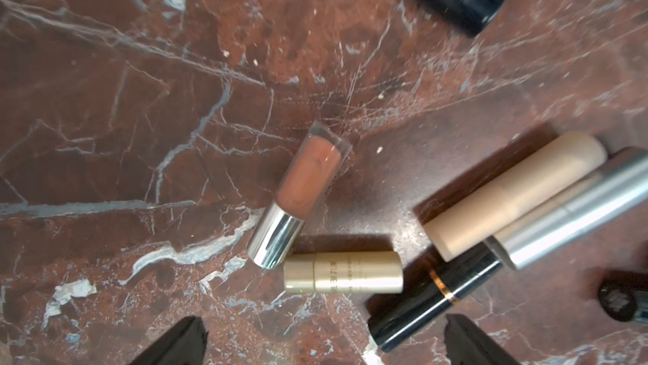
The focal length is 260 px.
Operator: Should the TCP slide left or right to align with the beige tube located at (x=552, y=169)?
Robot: right
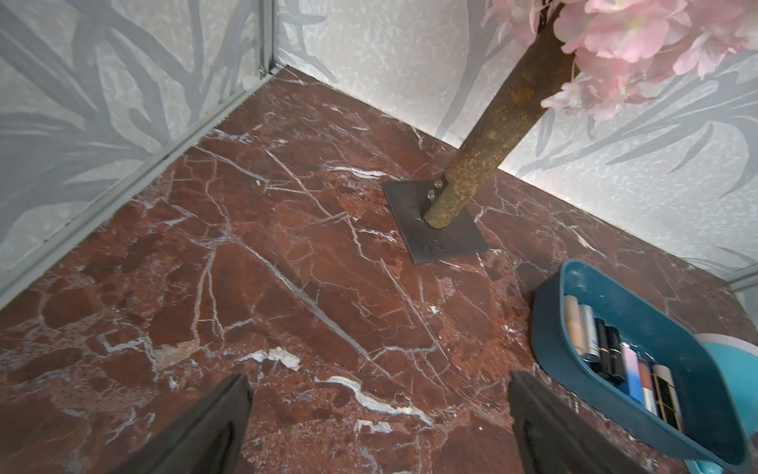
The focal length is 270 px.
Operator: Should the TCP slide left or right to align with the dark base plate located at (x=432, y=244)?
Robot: right
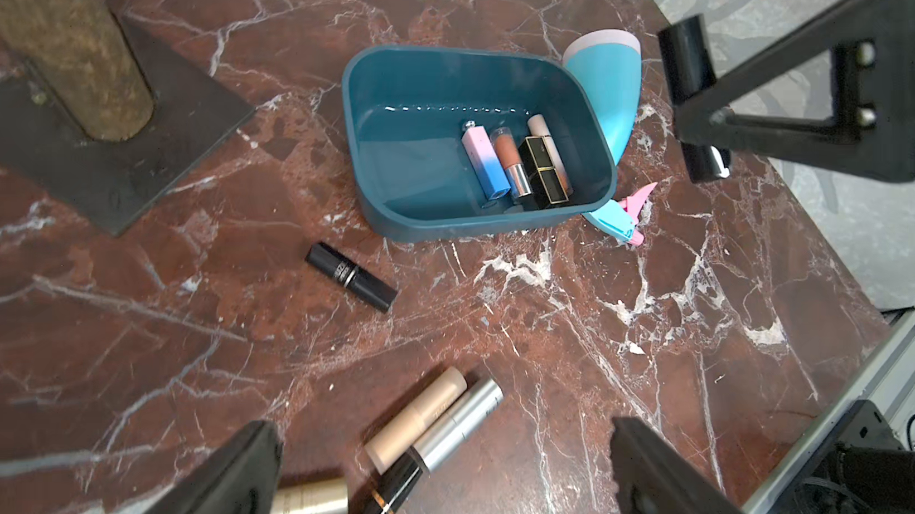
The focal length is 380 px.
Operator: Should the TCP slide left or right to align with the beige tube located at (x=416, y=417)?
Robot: left
